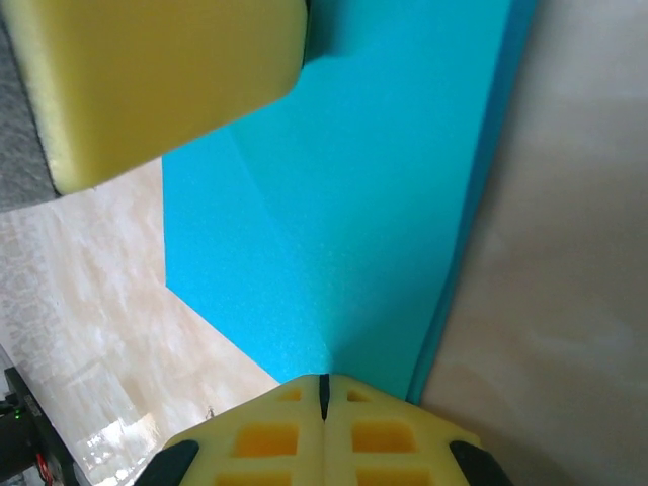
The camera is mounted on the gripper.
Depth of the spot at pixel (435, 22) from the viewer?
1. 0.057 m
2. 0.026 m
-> 1
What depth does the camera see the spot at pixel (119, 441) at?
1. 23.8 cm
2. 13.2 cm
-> 1
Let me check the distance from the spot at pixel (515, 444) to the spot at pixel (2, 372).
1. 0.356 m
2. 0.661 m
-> 2
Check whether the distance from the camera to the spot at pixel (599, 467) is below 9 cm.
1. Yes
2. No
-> 1
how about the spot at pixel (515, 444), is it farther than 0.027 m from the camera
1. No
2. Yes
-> 2
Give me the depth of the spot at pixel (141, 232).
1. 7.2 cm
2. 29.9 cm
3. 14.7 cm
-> 3
